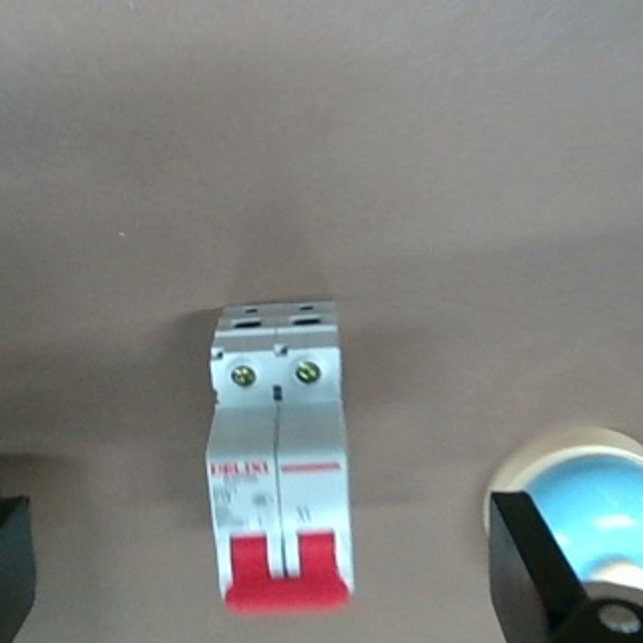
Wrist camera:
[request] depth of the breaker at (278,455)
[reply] Somewhere near 0.195 m.
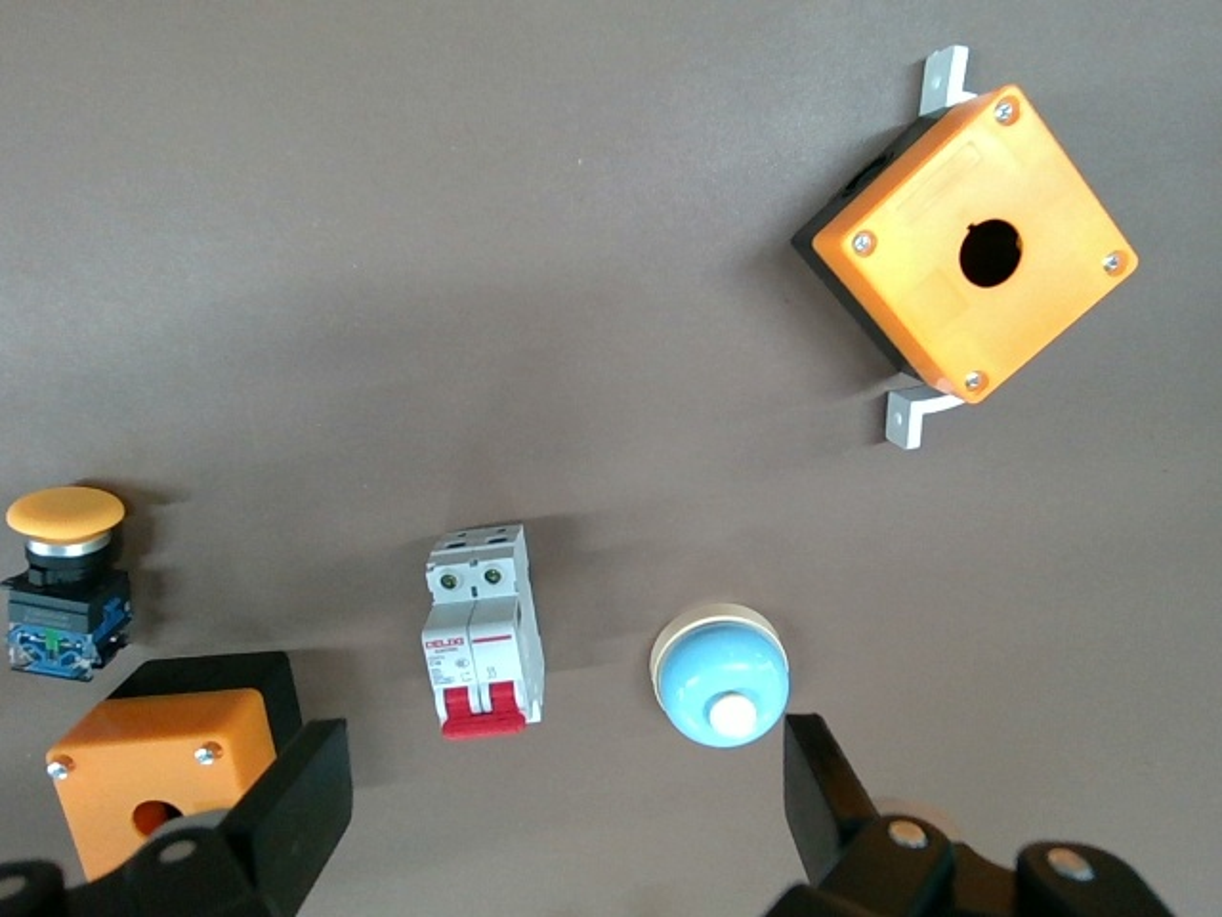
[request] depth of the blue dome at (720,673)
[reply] Somewhere near 0.319 m.
